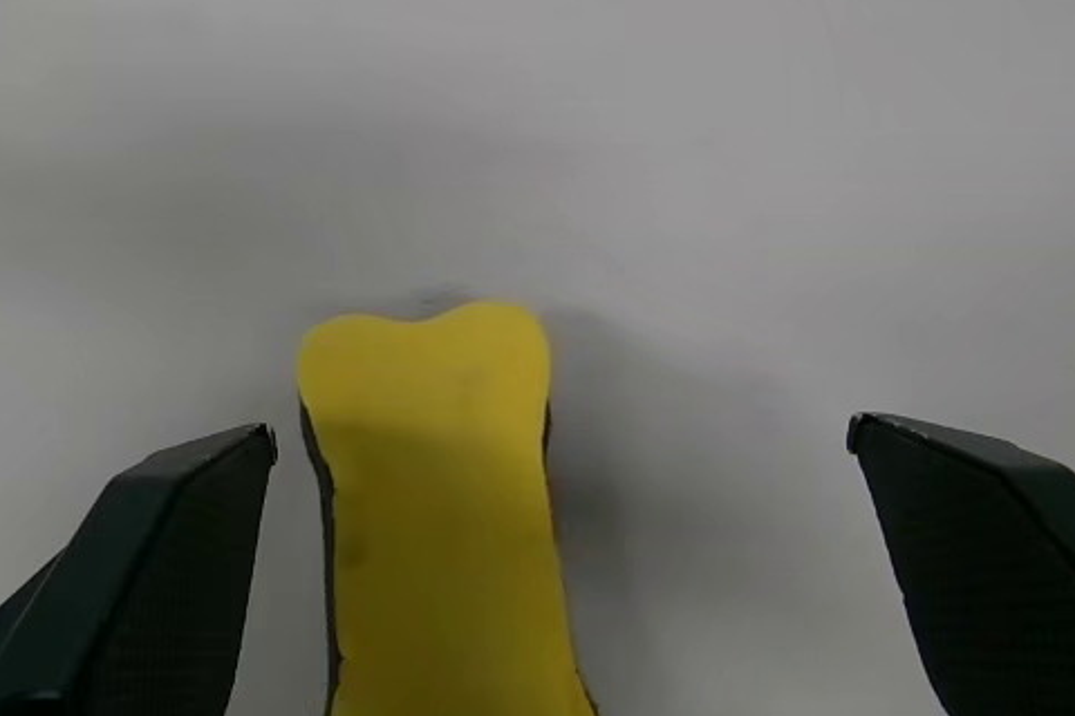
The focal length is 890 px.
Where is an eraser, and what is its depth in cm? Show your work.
Pixel: (442, 576)
Edge pixels: (329, 594), (562, 562)
Apparent span = √((562 - 329)² + (594 - 562)²) = 235 px
Actual span ≈ 3.1 cm
Distance from the camera = focal length · actual span / apparent span = 890 · 3.1 / 235 = 11.7 cm
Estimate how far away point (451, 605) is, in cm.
11.4
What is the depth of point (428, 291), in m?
0.153
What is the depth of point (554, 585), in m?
0.116
